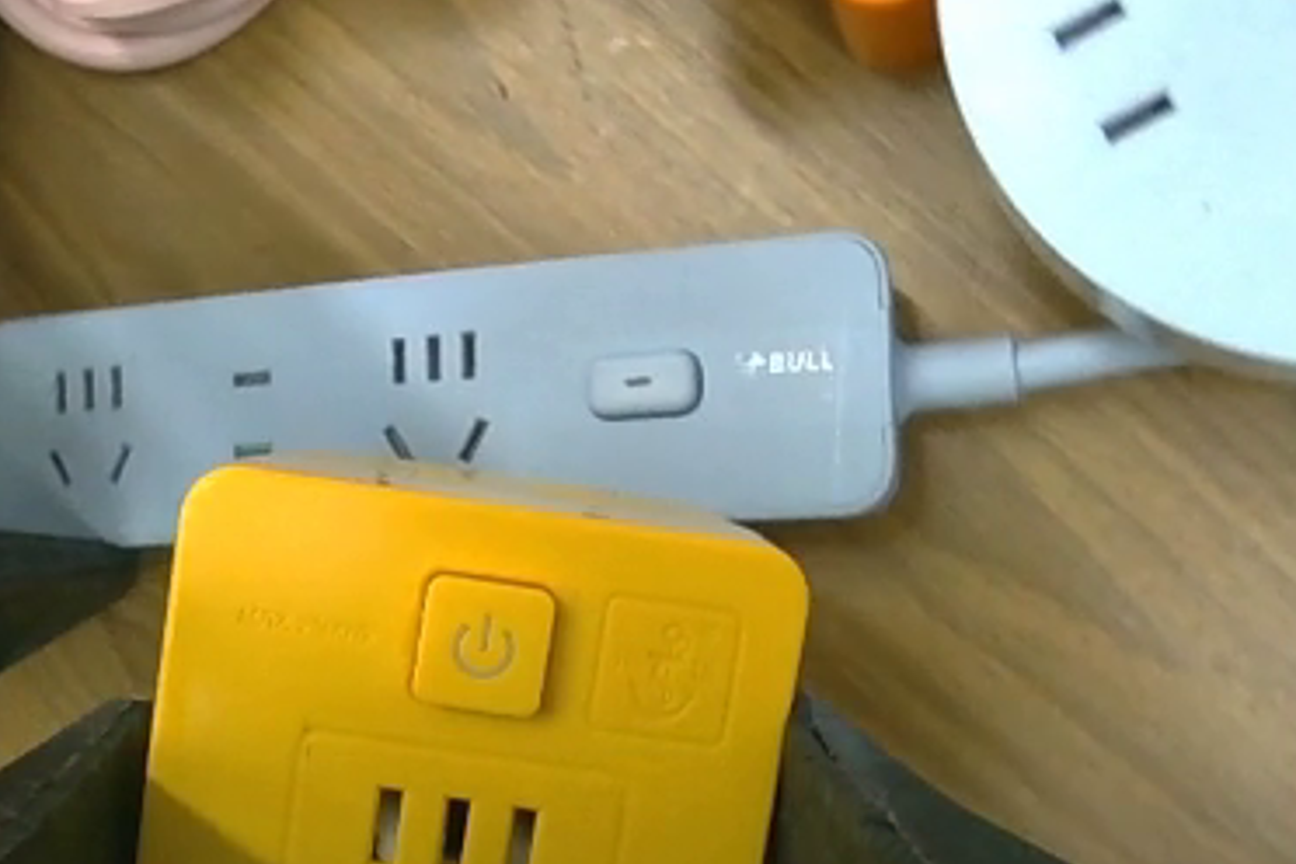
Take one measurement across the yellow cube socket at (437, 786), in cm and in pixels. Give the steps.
True size ≈ 5.7 cm
Endpoints: (152, 746), (766, 834)
Size in pixels = √((766 - 152)² + (834 - 746)²) = 620 px
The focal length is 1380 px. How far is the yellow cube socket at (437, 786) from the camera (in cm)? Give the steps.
Depth = focal length × true size / size in pixels = 1380 × 5.7 / 620 = 12.7 cm
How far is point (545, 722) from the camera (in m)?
0.126
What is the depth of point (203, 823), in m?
0.127
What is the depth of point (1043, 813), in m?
0.223
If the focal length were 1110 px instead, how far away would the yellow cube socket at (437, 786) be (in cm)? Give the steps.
Depth = focal length × true size / size in pixels = 1110 × 5.7 / 620 = 10.2 cm
